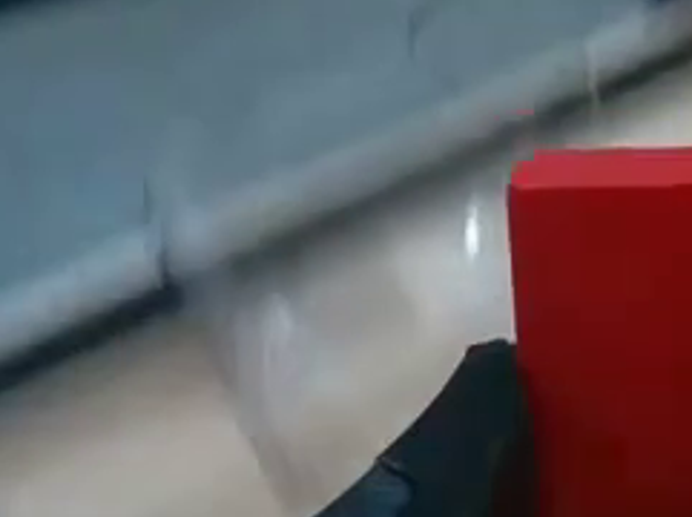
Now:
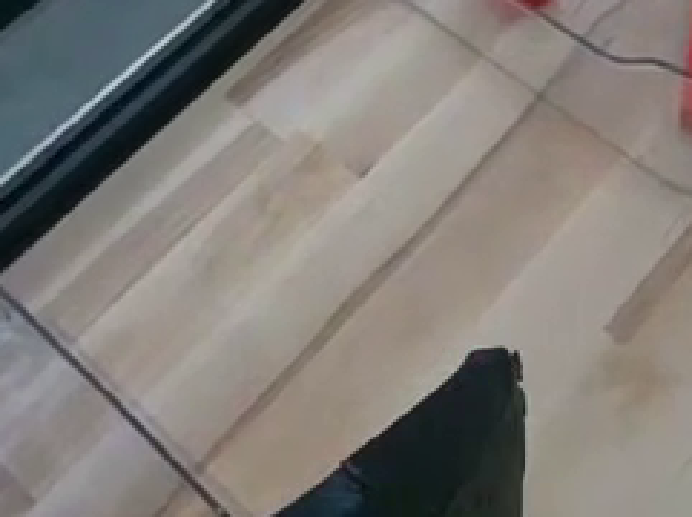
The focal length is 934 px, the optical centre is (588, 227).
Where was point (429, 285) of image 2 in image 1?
out of view
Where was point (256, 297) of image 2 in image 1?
out of view
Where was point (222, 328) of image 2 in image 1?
out of view
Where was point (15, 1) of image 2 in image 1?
out of view
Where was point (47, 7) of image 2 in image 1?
out of view
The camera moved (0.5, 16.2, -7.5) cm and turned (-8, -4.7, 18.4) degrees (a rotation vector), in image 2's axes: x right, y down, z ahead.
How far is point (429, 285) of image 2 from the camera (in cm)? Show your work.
In image 1: out of view, so can't triangulate
Estimated depth: about 40.0 cm
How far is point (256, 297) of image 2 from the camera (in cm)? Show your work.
In image 1: out of view, so can't triangulate
Estimated depth: about 40.1 cm
